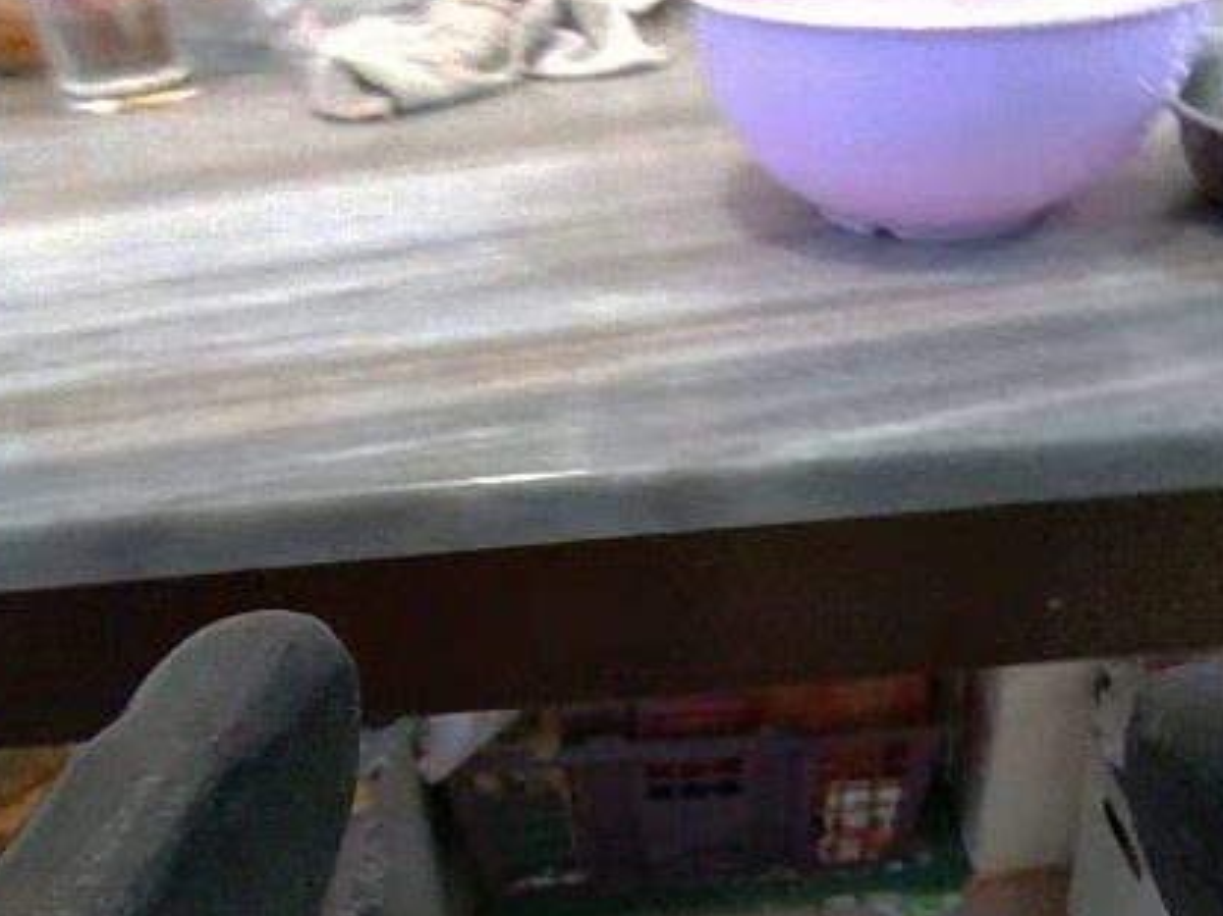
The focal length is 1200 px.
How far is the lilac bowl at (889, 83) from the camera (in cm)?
30.6
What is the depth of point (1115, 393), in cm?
26.2
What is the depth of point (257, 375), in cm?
29.3
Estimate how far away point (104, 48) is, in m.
0.520
